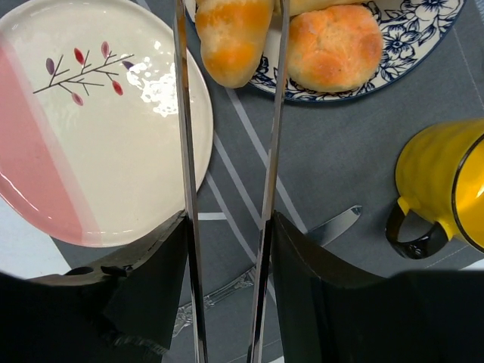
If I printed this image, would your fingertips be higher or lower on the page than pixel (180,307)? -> Higher.
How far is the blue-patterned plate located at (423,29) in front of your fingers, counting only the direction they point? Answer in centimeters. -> 15.0 centimeters.
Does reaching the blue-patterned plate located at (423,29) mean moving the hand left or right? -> Right.
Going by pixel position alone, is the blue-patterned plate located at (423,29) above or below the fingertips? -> Above.
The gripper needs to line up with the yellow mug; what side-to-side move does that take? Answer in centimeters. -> 13.2 centimeters to the right.
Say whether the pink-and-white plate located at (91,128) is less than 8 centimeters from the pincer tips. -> No.
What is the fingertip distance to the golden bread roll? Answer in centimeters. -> 11.5 centimeters.
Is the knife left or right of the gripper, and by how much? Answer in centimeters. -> 8.9 centimeters to the right.
